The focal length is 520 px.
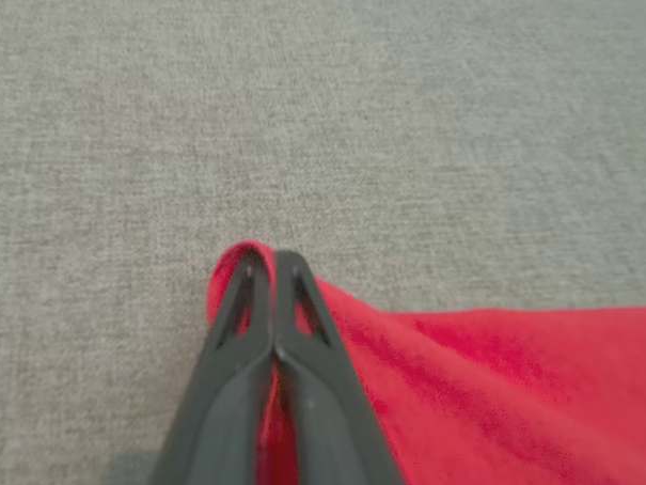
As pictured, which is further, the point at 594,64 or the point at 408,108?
the point at 594,64

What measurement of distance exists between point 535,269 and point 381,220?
4.1cm

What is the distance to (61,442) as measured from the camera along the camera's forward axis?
0.299 feet

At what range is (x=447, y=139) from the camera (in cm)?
15.3

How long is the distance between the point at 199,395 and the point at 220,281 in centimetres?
4.1

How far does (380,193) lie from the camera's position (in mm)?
137

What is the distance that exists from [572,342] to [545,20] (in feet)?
0.46

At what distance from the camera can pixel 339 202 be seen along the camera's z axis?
0.433 feet

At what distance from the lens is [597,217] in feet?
0.49

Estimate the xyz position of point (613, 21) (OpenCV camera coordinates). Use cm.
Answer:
(11.9, -9.1, 21.6)

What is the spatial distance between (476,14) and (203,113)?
118 mm

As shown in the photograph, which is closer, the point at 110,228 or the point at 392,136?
the point at 110,228

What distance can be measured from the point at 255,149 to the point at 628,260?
10.4 centimetres

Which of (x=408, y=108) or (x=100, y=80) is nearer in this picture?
(x=100, y=80)

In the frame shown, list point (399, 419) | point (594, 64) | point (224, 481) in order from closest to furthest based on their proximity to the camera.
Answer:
point (224, 481), point (399, 419), point (594, 64)

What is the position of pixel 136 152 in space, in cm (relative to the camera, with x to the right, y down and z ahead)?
(-4.6, -2.3, 12.6)

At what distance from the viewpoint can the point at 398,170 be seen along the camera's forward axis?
0.467ft

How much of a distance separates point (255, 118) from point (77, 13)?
65 millimetres

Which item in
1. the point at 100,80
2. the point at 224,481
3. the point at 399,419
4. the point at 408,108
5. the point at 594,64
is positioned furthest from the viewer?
the point at 594,64

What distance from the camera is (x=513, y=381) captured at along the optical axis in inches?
4.49

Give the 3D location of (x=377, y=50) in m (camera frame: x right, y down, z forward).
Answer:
(0.018, -0.062, 0.169)

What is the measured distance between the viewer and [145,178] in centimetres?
12.3

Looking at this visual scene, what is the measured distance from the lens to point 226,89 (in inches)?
5.68
